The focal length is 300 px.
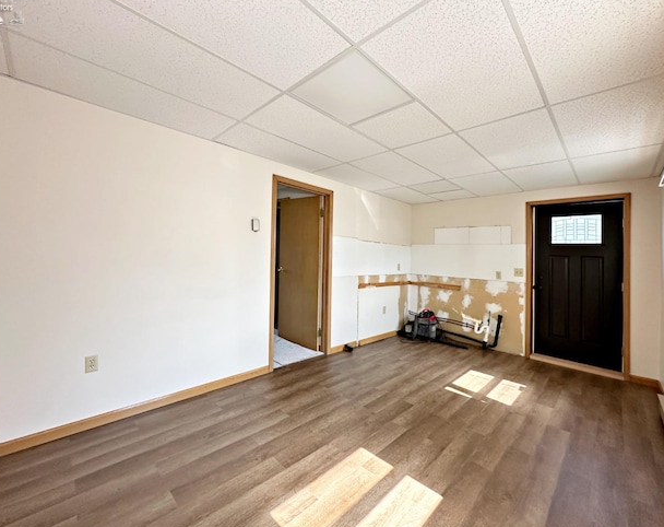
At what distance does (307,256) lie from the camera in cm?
427

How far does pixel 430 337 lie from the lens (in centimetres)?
470

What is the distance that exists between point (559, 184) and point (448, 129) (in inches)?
93.2

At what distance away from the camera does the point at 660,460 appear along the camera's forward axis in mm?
1934

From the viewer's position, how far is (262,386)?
9.72 ft

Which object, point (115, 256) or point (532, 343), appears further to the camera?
point (532, 343)

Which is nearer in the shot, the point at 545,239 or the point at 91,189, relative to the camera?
the point at 91,189

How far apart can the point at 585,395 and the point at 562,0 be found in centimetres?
332

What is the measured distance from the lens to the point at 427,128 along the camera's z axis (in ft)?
7.77

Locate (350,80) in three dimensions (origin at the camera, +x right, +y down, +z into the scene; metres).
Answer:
(0.11, -1.08, 1.79)

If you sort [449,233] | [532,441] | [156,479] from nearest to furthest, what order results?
[156,479] → [532,441] → [449,233]

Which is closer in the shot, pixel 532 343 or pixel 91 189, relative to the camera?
pixel 91 189

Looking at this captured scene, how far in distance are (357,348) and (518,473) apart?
8.64ft

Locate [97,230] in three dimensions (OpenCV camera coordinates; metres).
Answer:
(-1.71, -0.24, 2.21)

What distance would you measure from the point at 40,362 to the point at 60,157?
1380mm

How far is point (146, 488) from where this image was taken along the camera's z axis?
5.42 feet

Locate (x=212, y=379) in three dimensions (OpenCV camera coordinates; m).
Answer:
(-1.14, 1.11, 2.86)

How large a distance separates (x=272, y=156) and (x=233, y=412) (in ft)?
8.04

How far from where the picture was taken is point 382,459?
1.92 metres

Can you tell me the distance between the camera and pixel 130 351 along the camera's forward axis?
237 centimetres

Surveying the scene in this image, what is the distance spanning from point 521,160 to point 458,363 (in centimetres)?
243

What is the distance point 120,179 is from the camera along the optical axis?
7.55 feet

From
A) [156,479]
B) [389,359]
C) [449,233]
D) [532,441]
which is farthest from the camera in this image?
[449,233]
